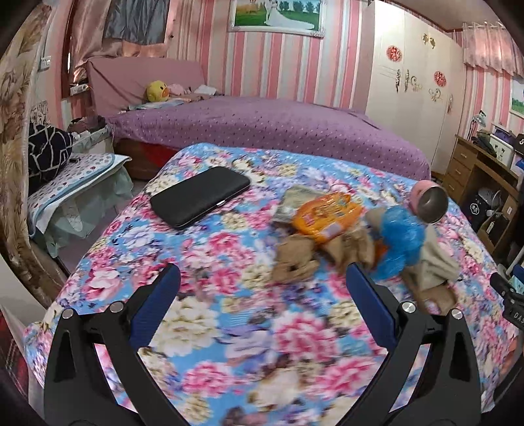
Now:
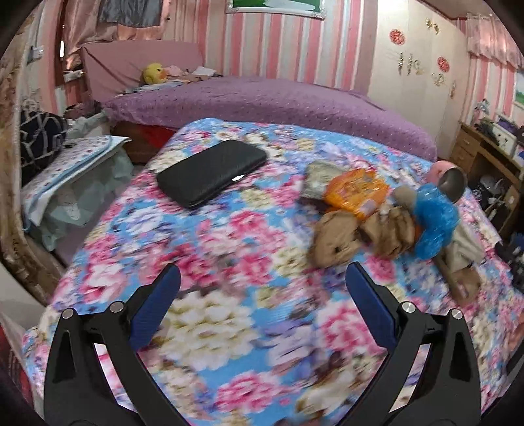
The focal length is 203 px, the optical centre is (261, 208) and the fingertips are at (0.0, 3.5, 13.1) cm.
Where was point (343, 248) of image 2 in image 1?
[300, 267]
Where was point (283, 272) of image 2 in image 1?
[249, 285]
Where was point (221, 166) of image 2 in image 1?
[207, 191]
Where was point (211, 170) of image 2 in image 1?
[198, 195]
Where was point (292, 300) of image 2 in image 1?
[253, 308]
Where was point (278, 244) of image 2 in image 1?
[247, 262]
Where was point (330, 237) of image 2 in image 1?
[286, 257]
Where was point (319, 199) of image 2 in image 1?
[288, 223]
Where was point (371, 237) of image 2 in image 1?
[334, 258]
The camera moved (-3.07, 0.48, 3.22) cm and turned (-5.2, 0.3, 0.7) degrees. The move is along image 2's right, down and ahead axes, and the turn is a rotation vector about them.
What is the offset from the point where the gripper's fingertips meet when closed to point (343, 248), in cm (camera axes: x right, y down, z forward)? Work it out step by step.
Same point in image 1: (300, 267)
Lens distortion: too large to triangulate
Depth by eye: about 15.1 cm
Right of the camera: about 6.5 cm
Down from the camera: about 3.2 cm
Offset = (right, down, depth) - fingertips = (6.5, 3.2, 15.1) - (0.0, 3.5, 13.1) = (6.5, -0.3, 2.0) cm
Would the fingertips close on that exact spot? no
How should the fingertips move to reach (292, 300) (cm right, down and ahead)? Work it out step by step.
Same point in image 1: (253, 308)
Lens distortion: too large to triangulate
Depth by eye: about 14.1 cm
Right of the camera: about 2.3 cm
Down from the camera: about 6.9 cm
Offset = (right, down, depth) - fingertips = (2.3, 6.9, 14.1) - (0.0, 3.5, 13.1) = (2.3, 3.4, 1.0) cm
Would the fingertips close on that exact spot? no
